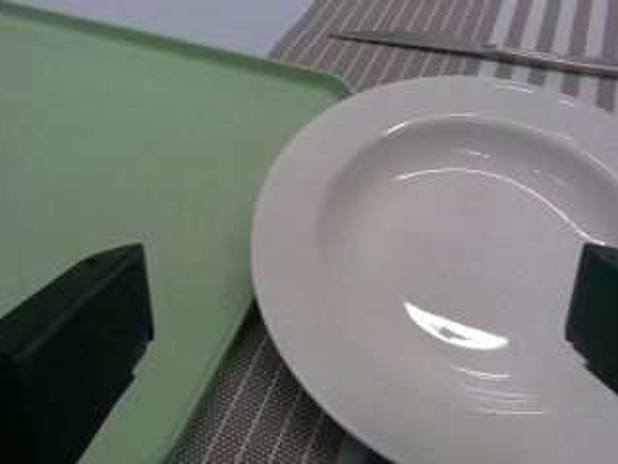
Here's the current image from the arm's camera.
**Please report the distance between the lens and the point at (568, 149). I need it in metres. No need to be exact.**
It's roughly 0.22 m from the lens.

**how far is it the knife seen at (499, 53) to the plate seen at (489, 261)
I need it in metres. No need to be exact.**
I'd say 0.18 m.

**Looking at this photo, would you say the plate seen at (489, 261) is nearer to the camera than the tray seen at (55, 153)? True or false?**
true

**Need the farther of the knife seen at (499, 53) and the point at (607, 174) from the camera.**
The knife seen at (499, 53) is farther.

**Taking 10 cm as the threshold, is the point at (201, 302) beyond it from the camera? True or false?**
true

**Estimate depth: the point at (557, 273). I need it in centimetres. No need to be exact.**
Roughly 21 cm.

